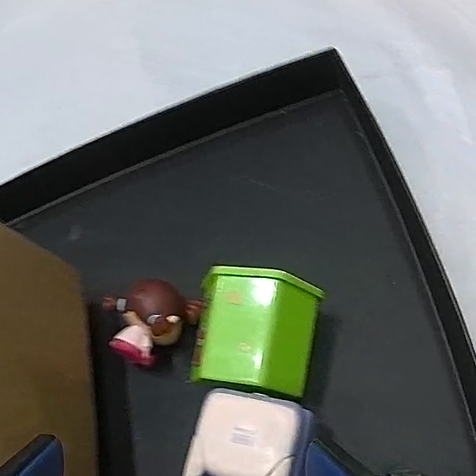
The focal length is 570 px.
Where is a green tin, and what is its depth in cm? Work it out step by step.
Pixel: (257, 331)
Edge pixels: (244, 389), (267, 268)
Span in the image = √((267 − 244)² + (389 − 268)²) = 123 px
True span ≈ 4.8 cm
Depth = focal length × true span ÷ span in the image = 570 × 4.8 ÷ 123 = 22.2 cm
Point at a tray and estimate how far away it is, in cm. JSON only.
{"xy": [288, 169], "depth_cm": 28.9}
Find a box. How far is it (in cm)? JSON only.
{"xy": [24, 328], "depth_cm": 23.2}
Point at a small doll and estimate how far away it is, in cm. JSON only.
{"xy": [152, 320], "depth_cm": 25.5}
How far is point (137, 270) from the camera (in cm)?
30.3
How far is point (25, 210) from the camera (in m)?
0.35
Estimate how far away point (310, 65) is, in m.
0.28
